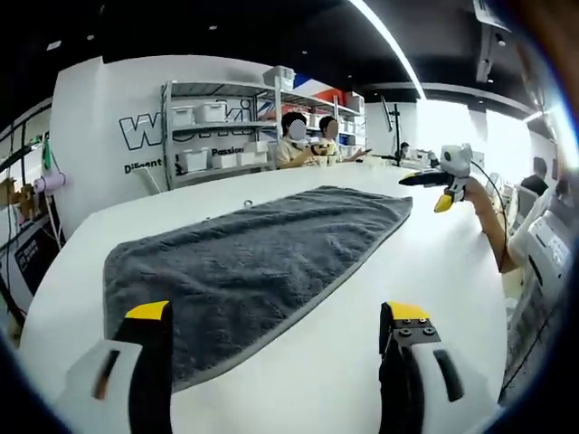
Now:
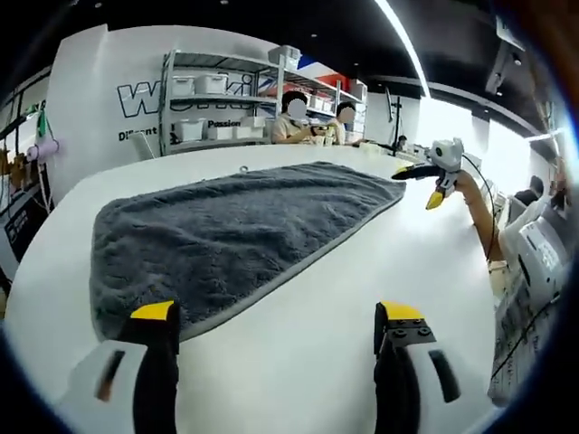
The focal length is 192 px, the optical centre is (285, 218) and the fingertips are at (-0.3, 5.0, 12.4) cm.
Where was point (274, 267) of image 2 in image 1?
[277, 314]
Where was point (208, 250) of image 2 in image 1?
[214, 299]
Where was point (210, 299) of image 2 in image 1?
[217, 349]
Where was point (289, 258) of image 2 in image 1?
[293, 303]
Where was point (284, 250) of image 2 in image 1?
[287, 296]
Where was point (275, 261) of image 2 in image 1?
[278, 309]
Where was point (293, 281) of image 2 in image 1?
[296, 327]
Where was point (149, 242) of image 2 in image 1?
[157, 291]
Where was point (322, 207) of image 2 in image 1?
[327, 241]
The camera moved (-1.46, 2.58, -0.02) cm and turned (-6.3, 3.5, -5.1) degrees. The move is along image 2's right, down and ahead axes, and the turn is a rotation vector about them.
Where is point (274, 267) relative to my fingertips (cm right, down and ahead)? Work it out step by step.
In image 1: (277, 314)
Lens distortion: too large to triangulate
Estimated depth ≈ 17.5 cm
Right of the camera = (x − centre x) × depth ÷ focal length = (274 − 285) × 17.5 ÷ 192 = -1.0 cm
Down from the camera = (y − centre y) × depth ÷ focal length = (267 − 218) × 17.5 ÷ 192 = 4.5 cm
From the fingertips = (right, down, depth) − fingertips = (-1.0, 4.5, 17.5) − (-0.3, 5.0, 12.4) = (-0.7, -0.5, 5.1) cm
Between the fingers? no
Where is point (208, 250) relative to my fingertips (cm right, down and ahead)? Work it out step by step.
In image 1: (214, 299)
Lens distortion: too large to triangulate
Estimated depth ≈ 18.3 cm
Right of the camera ≈ -7.8 cm
Down from the camera ≈ 3.2 cm
From the fingertips = (right, down, depth) − fingertips = (-7.8, 3.2, 18.3) − (-0.3, 5.0, 12.4) = (-7.5, -1.8, 5.9) cm
Between the fingers? no
